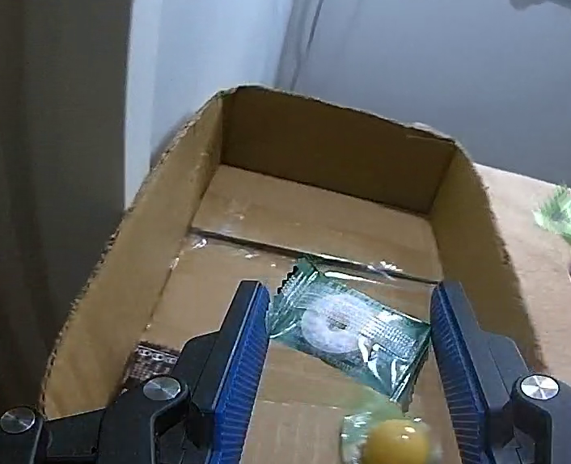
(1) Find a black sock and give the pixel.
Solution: Black sock not found.
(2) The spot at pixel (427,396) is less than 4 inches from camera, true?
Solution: No.
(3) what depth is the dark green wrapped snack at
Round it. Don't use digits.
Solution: Five inches.
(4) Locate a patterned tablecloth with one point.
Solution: Not in the image.
